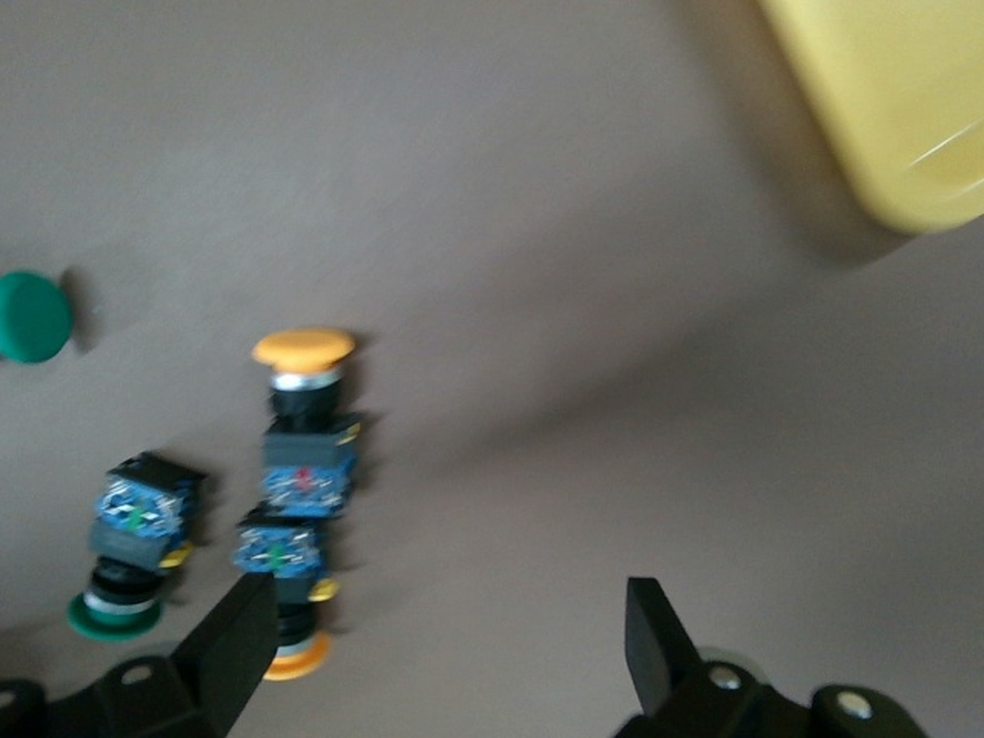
Which way the yellow tray seen at x=889, y=69 moves to reach the yellow button seen at x=299, y=349, left or right in the image: left.
The vertical direction in the picture that takes the yellow tray seen at x=889, y=69 to the yellow button seen at x=299, y=349 is down.
